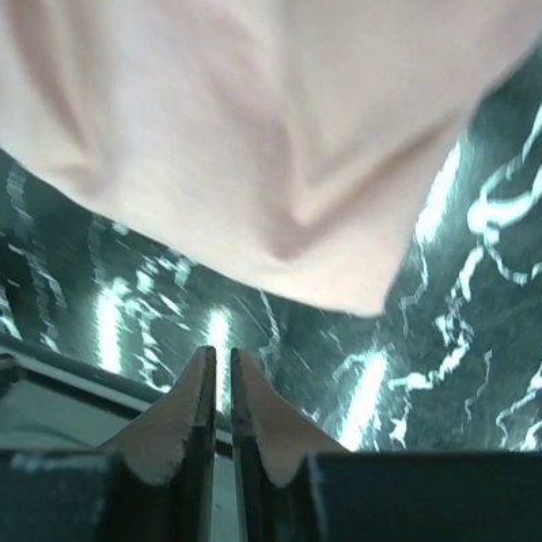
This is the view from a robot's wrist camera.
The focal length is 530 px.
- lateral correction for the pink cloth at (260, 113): right: 1.4 centimetres
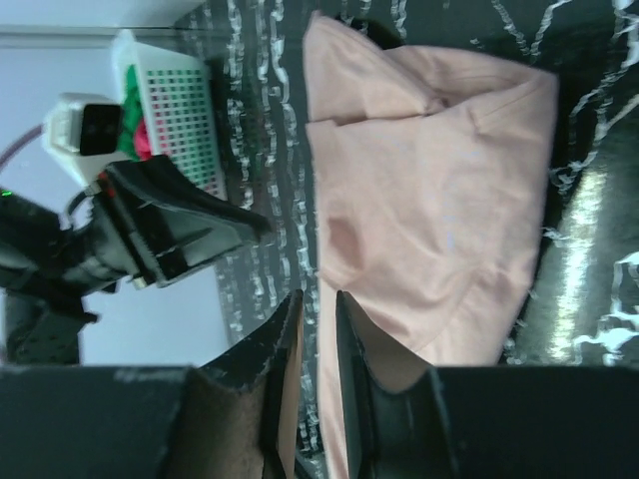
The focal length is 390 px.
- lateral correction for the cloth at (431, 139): right: 6.2 centimetres
